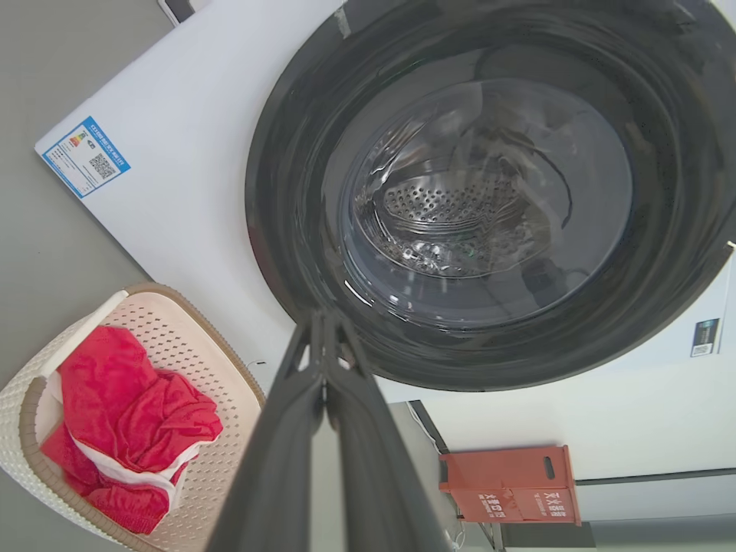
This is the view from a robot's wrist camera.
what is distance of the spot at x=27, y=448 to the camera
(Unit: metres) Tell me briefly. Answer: 0.271m from the camera.
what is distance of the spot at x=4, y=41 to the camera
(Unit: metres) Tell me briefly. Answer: 0.488m from the camera.
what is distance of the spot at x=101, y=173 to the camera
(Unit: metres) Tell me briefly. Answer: 0.479m from the camera.
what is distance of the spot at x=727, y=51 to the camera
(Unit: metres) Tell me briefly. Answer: 0.327m from the camera.
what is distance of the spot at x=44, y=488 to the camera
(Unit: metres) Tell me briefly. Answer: 0.288m from the camera.
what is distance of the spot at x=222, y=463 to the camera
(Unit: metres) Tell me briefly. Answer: 0.524m from the camera.
